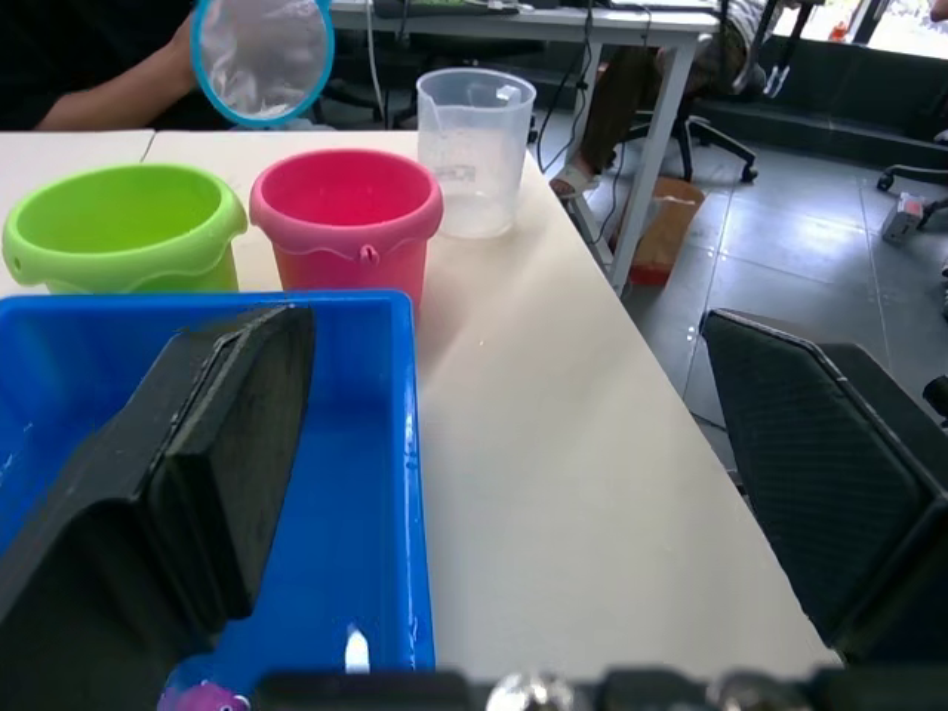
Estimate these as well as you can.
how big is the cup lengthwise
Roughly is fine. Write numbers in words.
fourteen centimetres
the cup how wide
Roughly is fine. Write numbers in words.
nine centimetres
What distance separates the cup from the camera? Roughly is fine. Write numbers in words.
forty-five centimetres
